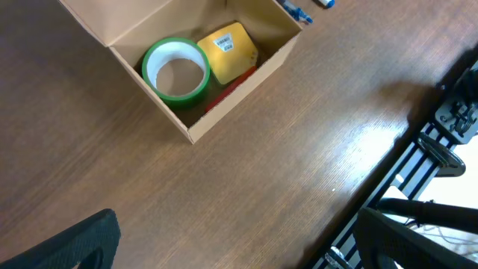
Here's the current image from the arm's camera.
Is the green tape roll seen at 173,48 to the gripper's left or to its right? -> left
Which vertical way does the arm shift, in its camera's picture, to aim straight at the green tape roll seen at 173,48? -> up
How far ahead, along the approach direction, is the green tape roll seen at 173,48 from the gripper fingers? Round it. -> 29 cm
